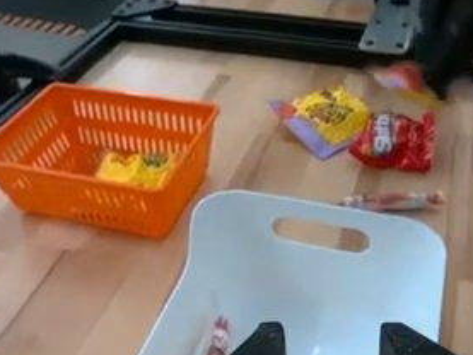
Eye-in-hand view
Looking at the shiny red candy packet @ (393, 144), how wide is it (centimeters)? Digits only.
6.8

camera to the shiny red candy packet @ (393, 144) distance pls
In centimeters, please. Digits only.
45.8

